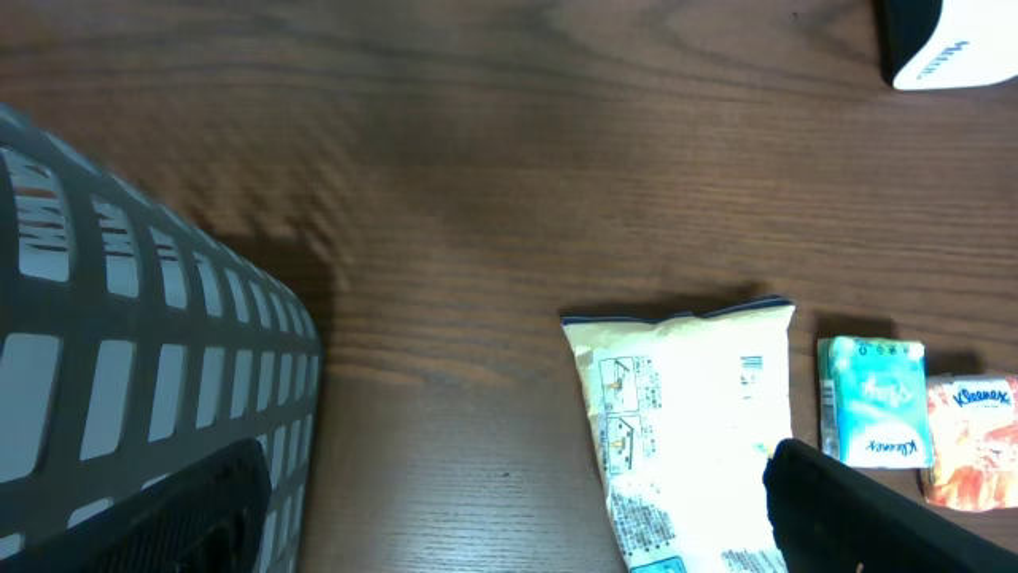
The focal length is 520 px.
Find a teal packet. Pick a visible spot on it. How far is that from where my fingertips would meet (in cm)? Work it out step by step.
Where the fingertips would meet: at (507, 470), depth: about 9.5 cm
Teal packet: at (875, 419), depth: about 29.1 cm
Ahead = object depth - fingertip depth = 29.1 - 9.5 = 19.6 cm
Right of the fingertips: about 20.7 cm
Down from the fingertips: about 4.1 cm
Total distance = sqrt(ahead^2 + right^2 + down^2) = sqrt(19.6^2 + 20.7^2 + 4.1^2) = 28.8 cm
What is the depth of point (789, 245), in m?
0.34
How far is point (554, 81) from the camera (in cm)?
35.2
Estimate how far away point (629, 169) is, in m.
0.34
